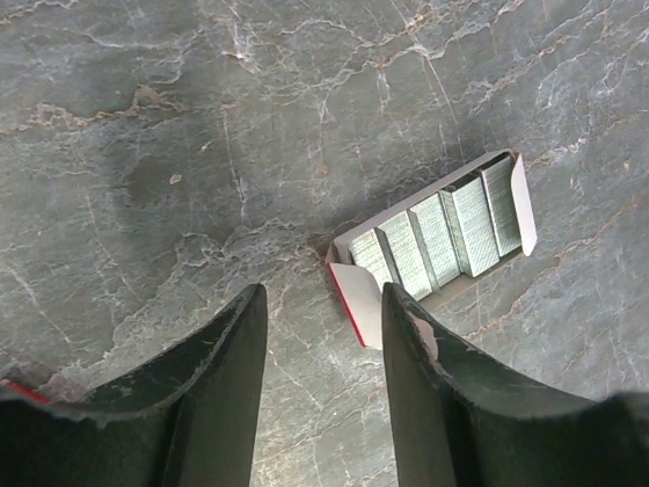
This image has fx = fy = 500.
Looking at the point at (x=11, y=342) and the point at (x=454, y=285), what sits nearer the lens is the point at (x=11, y=342).
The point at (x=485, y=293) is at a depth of 20.3 centimetres.
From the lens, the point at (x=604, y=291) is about 23.6 centimetres away.
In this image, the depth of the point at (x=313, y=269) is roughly 16.7 centimetres.
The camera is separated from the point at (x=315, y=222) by 16.1 centimetres.
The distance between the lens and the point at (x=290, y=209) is 15.6 centimetres.
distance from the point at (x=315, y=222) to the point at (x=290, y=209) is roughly 1.0 centimetres
